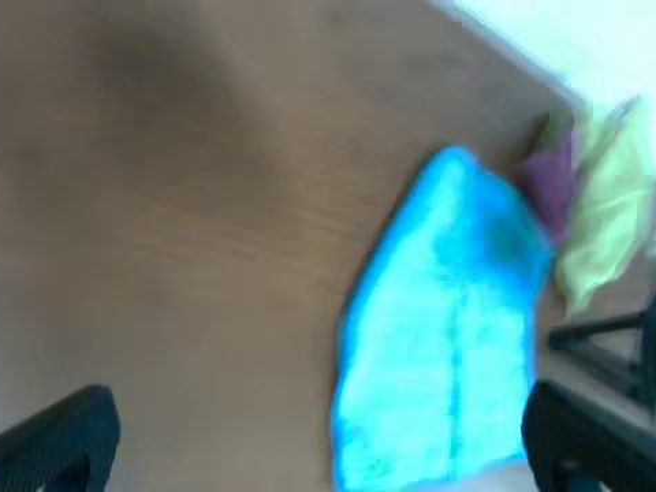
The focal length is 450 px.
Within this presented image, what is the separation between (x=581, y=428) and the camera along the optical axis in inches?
3.01

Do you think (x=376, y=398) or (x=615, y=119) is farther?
(x=615, y=119)

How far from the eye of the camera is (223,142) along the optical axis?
30.2 cm

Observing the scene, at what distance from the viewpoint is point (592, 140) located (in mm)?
565

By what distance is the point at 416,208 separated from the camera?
417 millimetres

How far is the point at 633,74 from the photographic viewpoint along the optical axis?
0.68 meters

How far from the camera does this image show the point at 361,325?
0.36m

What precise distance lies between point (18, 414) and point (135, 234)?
0.11 m

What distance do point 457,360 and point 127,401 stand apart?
0.31m

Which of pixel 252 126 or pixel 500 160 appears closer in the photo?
pixel 252 126

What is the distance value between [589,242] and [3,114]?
2.019ft

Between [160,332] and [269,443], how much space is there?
0.355 feet

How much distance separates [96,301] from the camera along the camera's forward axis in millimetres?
239

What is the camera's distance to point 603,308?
2.298 ft

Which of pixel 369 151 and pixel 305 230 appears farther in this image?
pixel 369 151

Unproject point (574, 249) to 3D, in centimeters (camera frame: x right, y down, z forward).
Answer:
(31.5, 0.4, 57.5)

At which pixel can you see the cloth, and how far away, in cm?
(446,343), 43.2 cm

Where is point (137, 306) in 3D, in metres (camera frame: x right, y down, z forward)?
(-0.111, 0.035, 0.253)
